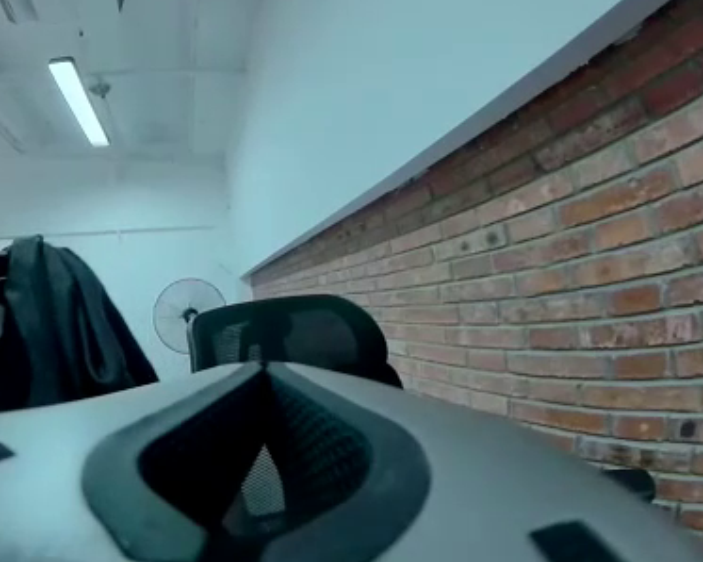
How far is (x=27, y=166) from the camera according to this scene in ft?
6.259

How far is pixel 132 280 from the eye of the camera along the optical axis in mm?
2641

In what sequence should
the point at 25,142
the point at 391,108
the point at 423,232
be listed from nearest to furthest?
the point at 391,108 < the point at 423,232 < the point at 25,142

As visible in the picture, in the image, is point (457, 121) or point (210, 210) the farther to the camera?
point (210, 210)

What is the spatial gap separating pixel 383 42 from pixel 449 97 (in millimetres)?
299

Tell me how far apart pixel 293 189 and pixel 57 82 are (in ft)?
6.710

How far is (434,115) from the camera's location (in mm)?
574

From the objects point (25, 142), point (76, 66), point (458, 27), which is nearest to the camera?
point (458, 27)

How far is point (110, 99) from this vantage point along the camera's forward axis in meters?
1.649

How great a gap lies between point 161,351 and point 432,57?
3.464 m

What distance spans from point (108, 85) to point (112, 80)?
33.0 cm

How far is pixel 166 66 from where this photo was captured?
1.582 meters

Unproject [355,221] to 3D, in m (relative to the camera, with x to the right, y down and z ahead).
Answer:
(0.020, -0.241, 1.176)

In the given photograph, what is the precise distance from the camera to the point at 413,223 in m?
0.897

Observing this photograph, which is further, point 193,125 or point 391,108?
point 193,125

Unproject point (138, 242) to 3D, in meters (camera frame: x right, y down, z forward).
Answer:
(-2.437, -0.354, 2.683)

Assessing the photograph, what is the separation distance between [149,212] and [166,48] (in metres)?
1.985

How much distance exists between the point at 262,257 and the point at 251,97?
1282mm

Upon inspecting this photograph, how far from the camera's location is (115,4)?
70.9 centimetres

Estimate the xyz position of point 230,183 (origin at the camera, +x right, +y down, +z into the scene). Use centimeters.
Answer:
(-140.3, -112.7, 301.1)

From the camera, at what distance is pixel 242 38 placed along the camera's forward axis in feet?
5.144

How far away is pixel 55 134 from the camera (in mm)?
1896
